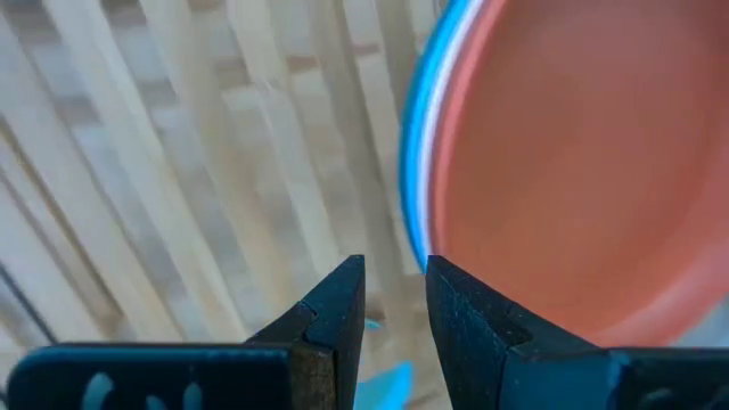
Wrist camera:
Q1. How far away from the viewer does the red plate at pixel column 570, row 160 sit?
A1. 16.9 centimetres

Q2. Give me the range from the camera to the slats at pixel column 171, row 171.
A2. 26.6 centimetres

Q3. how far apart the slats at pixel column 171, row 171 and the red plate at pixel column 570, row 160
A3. 25.5 centimetres

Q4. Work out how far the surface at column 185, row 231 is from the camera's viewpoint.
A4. 28.2 centimetres

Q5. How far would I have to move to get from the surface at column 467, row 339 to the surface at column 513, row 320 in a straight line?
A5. 1.2 centimetres

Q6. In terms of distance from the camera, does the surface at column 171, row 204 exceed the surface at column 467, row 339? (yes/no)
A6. yes

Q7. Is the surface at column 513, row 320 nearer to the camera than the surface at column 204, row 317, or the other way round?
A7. the surface at column 513, row 320

